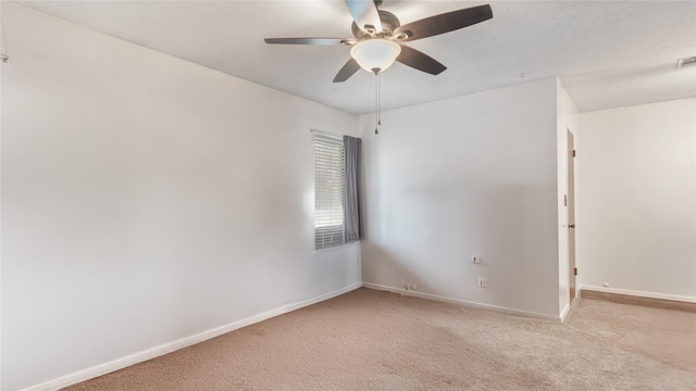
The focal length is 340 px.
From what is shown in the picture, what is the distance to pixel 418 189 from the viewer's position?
4.58 m

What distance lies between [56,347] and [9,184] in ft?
3.80

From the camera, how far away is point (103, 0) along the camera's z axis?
7.16ft

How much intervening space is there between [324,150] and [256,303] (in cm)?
215

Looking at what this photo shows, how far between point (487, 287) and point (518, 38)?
8.93ft

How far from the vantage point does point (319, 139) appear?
14.8 feet

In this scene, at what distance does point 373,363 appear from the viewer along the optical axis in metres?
2.73

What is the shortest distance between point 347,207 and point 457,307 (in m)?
1.94

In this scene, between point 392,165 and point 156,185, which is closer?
point 156,185

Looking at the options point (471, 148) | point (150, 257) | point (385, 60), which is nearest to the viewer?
point (385, 60)

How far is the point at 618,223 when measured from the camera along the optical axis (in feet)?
15.3

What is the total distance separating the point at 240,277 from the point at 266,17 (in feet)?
8.12

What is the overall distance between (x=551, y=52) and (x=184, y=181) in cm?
348

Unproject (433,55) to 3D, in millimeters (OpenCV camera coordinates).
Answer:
(760, -1244, 2990)

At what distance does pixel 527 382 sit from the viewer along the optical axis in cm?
241

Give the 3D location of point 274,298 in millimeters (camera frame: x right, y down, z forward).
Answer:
(-842, 1178, 3852)

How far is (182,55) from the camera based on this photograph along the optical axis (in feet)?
9.87

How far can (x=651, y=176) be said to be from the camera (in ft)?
14.6

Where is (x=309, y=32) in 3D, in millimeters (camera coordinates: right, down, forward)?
(-292, -1237, 2539)

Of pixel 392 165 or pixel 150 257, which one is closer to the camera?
pixel 150 257

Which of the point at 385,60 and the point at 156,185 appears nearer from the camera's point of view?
the point at 385,60

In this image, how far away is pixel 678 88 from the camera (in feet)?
12.7

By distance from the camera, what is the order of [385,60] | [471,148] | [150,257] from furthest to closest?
[471,148] > [150,257] > [385,60]
